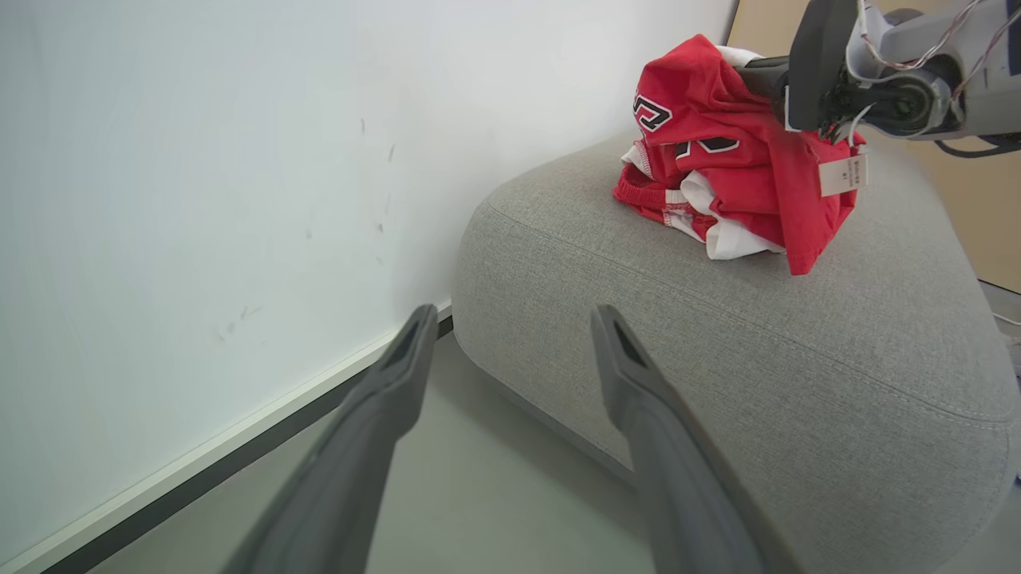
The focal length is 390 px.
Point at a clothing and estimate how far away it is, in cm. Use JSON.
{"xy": [719, 160], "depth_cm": 31.6}
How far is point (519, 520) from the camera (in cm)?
47.0
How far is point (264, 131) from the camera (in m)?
0.351
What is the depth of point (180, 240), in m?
0.333
